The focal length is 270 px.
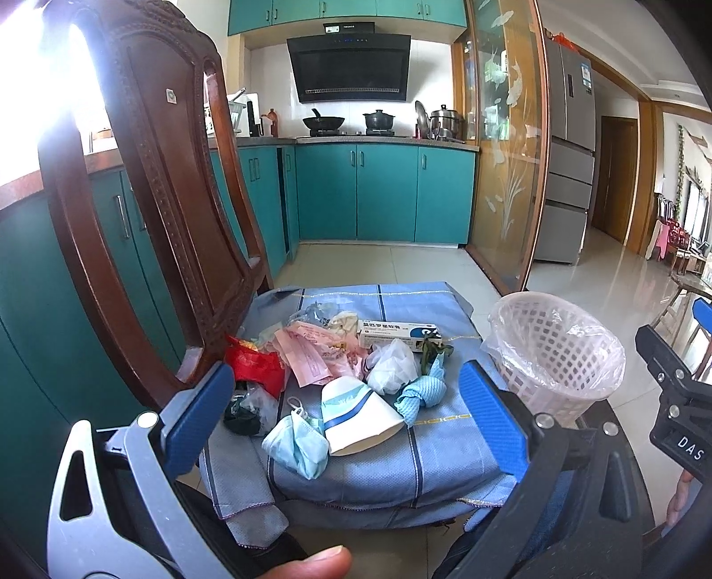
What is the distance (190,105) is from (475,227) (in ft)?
6.281

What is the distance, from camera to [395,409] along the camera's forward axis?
303mm

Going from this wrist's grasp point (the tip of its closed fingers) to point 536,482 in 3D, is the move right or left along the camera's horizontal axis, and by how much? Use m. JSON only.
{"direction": "right", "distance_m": 0.047}

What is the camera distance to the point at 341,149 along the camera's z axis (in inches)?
65.74

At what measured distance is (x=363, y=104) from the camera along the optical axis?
6.183ft

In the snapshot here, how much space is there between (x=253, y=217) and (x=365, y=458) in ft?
1.523

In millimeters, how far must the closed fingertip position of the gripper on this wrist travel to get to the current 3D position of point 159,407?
195

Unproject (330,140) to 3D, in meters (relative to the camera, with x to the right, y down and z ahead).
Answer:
(-0.095, -0.974, 1.634)

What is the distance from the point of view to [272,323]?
487mm

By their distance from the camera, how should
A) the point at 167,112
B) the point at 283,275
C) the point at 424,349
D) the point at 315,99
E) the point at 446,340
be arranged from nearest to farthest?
the point at 167,112 < the point at 424,349 < the point at 446,340 < the point at 283,275 < the point at 315,99

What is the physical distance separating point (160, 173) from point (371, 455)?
0.398 metres

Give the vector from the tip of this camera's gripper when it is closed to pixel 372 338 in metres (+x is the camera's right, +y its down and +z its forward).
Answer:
(0.040, 0.041, 0.263)

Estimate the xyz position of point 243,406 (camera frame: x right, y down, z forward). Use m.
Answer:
(-0.112, 0.131, 0.265)

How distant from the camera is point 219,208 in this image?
0.379 metres

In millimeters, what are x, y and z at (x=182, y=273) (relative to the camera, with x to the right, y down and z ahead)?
(-185, -15, 273)

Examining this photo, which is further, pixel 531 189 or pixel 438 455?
pixel 531 189

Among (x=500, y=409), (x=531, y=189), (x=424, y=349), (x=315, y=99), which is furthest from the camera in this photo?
(x=315, y=99)

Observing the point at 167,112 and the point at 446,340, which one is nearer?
the point at 167,112

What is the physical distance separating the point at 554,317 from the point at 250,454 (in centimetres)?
57.2

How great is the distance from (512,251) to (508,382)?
119.1 cm

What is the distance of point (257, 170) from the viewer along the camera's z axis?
3.679ft

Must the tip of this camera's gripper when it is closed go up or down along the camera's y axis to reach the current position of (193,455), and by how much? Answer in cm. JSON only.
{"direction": "down", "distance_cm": 2.2}

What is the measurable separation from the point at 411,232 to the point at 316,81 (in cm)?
144.0

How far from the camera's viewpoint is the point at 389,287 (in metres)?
0.594

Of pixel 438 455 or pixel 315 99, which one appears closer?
pixel 438 455

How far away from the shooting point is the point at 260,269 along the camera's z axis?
0.516 meters

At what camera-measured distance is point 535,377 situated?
0.912ft
